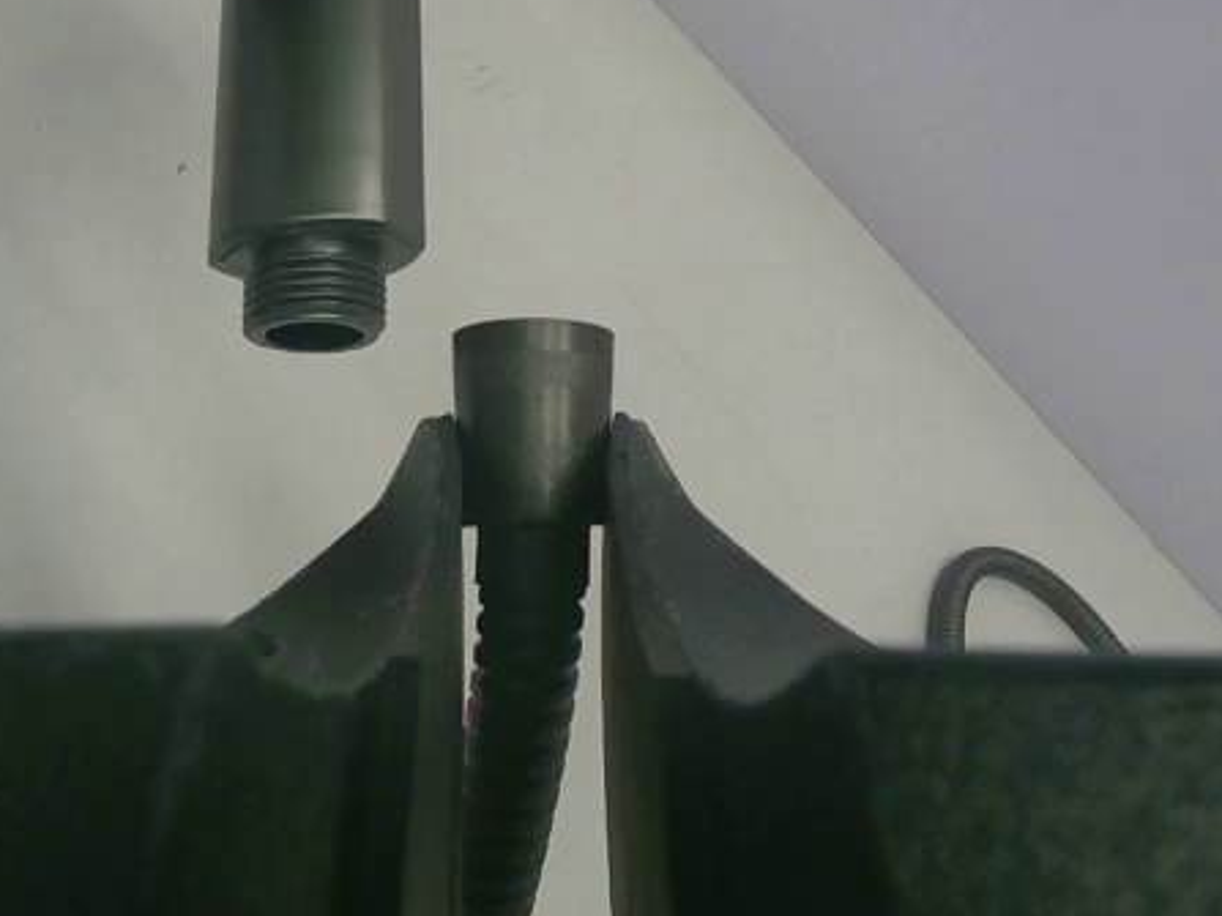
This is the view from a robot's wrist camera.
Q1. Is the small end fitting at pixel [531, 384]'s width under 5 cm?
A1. yes

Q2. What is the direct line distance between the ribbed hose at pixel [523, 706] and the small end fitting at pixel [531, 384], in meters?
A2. 0.040 m

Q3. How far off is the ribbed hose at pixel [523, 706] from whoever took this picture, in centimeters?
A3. 13.0 cm

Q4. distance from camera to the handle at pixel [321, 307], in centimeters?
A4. 14.6 cm

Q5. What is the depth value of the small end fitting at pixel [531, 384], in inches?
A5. 5.3 in

